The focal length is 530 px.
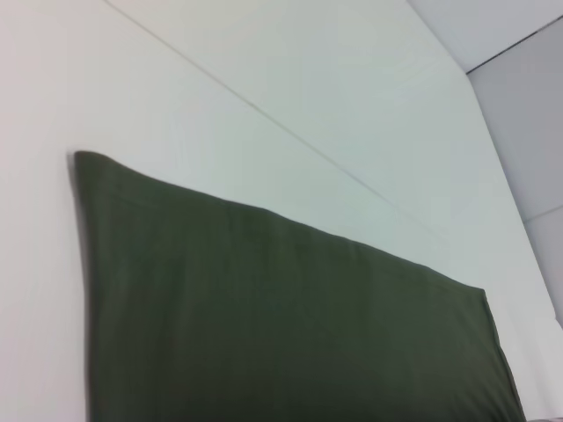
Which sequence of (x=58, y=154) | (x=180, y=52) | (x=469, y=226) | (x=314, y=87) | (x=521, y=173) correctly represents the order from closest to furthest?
(x=58, y=154) < (x=180, y=52) < (x=314, y=87) < (x=469, y=226) < (x=521, y=173)

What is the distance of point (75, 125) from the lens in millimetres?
271

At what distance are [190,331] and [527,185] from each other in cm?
91.3

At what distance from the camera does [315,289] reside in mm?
369

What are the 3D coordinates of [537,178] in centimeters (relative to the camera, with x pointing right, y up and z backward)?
(48.5, 6.6, -100.0)

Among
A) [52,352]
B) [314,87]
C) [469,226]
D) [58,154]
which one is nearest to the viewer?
[52,352]

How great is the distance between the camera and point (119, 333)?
236 millimetres

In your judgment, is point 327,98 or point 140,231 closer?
point 140,231

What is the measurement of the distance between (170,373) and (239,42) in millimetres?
293

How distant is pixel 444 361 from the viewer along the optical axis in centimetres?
47.7

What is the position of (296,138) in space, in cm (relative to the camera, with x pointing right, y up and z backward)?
(1.7, 6.4, -44.9)

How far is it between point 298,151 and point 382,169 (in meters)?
0.159

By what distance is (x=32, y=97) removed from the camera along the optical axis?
10.16 inches

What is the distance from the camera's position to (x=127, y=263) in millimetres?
255

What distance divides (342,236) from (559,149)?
2.420ft

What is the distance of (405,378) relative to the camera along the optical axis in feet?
1.351

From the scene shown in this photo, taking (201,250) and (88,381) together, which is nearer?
(88,381)

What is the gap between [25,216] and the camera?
0.745 ft

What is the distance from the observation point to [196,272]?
286 mm

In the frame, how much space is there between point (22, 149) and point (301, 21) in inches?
15.85

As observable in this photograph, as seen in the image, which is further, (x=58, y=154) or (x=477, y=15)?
(x=477, y=15)

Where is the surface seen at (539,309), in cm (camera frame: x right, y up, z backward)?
(39.6, -14.4, -81.2)

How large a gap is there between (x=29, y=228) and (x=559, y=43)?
3.647 ft
